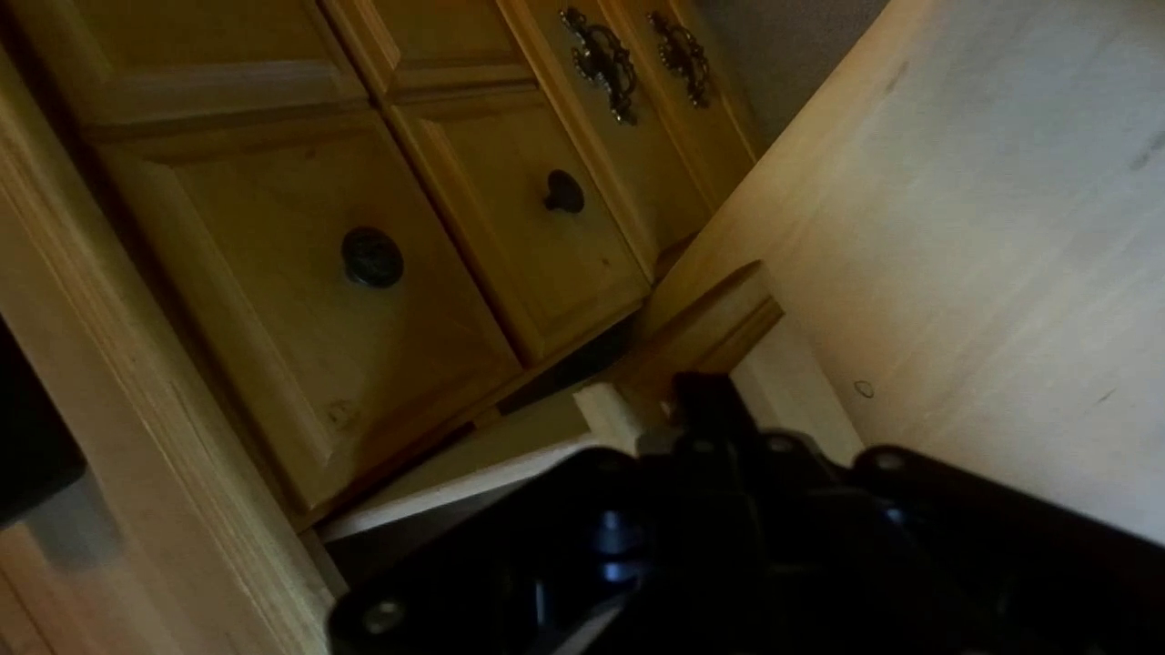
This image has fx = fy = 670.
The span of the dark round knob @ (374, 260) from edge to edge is three centimetres.
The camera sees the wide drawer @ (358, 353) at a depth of thirty-one centimetres.
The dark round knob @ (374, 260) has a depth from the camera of thirty-one centimetres.
